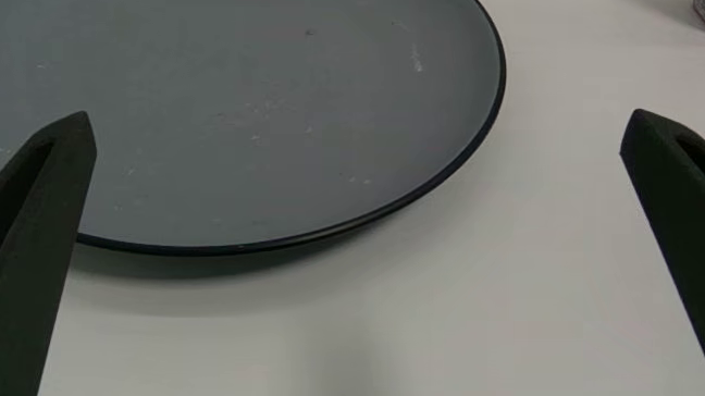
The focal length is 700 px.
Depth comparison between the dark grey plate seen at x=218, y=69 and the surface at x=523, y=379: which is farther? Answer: dark grey plate seen at x=218, y=69
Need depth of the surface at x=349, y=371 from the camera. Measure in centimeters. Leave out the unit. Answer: 20.0
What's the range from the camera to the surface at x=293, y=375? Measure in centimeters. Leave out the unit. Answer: 19.8
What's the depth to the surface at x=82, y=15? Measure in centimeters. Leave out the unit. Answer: 30.5
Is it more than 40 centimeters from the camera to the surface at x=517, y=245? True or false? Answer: False.
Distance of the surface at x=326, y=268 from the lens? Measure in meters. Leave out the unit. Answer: 0.226
